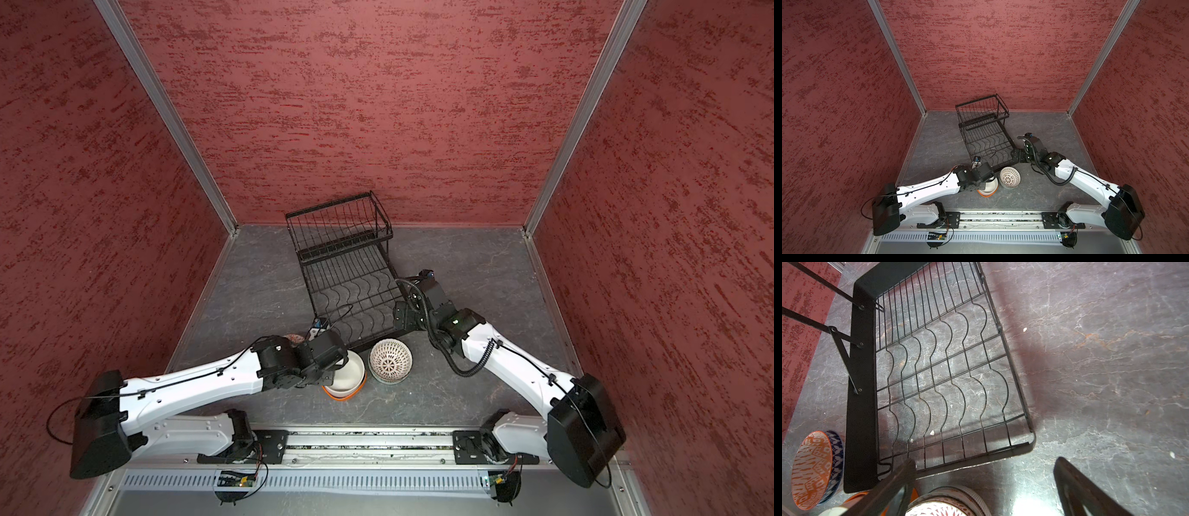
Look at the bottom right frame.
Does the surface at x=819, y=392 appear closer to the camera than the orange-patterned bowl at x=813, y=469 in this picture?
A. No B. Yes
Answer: A
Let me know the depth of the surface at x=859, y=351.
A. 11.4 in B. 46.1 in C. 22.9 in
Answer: A
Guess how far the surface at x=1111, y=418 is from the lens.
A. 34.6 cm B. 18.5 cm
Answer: B
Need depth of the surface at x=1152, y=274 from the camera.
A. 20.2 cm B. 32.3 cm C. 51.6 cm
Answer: A
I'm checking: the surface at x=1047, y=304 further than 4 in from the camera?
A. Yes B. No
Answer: A
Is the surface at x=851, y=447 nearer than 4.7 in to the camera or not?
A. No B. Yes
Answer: A
